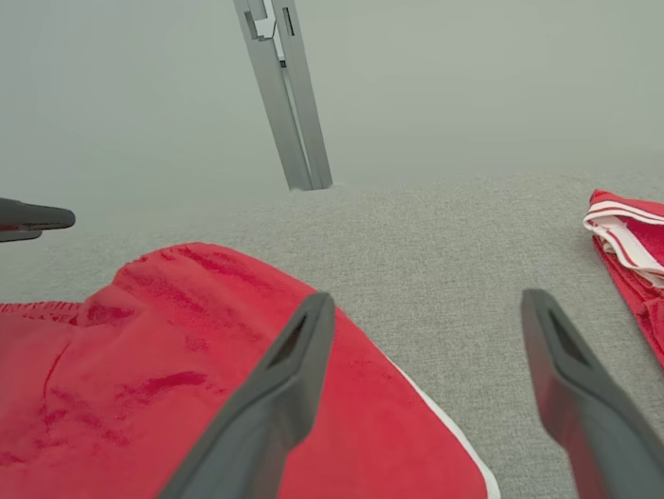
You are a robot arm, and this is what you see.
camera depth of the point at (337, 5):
64.4 centimetres
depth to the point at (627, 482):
5.7 centimetres
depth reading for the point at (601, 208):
28.5 centimetres
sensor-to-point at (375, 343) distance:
26.5 centimetres
